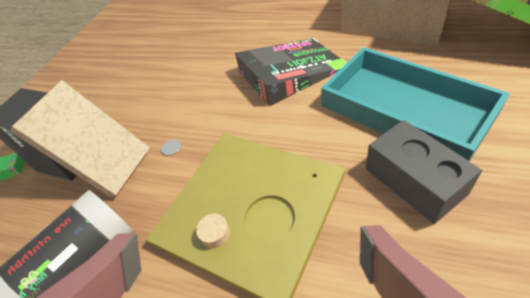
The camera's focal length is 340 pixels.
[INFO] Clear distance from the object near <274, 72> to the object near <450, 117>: 1.0 centimeters
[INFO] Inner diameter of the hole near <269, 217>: 3.8 centimeters
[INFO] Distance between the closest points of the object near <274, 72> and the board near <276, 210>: 5.5 centimeters
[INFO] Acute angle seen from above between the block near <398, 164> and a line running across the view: 55°
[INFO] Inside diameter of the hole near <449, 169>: 1.6 centimeters
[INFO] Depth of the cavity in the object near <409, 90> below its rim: 1.9 centimeters
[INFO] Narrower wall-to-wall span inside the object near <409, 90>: 6.5 centimeters
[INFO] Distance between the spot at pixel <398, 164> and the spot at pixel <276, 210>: 9.6 centimeters
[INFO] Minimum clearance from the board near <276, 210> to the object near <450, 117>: 5.7 centimeters
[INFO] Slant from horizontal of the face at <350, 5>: 90°
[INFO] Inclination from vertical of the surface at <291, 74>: 75°
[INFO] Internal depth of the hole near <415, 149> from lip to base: 0.4 centimeters
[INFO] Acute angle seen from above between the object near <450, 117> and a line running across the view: 41°
